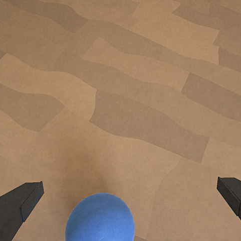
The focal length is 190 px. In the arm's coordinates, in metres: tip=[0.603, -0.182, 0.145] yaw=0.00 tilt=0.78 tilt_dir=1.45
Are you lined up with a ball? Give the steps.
Ball: at (100, 220)
Where the gripper would land if it went straight down: (119, 204)
Offset right in the image ≈ -0.016 m
Offset up in the image ≈ -0.014 m
Image right, in the arm's axes = (cos(yaw), sin(yaw)) = (cos(0.00), sin(0.00)) = (1.000, 0.000)
Image up, in the arm's axes = (-sin(yaw), cos(yaw)) = (0.000, 1.000)
Move = offset right × image right + offset up × image up = -0.016 × (1.000, 0.000) + (-0.014) × (0.000, 1.000) = (-0.016, -0.014) m
New position = tip + move = (0.603, -0.182) + (-0.016, -0.014) = (0.587, -0.196) m
Distance to move = √((-0.016)² + (-0.014)²) = 0.021 m
Lined up (within 0.02 m)? 0.021 ≥ 0.02, so no
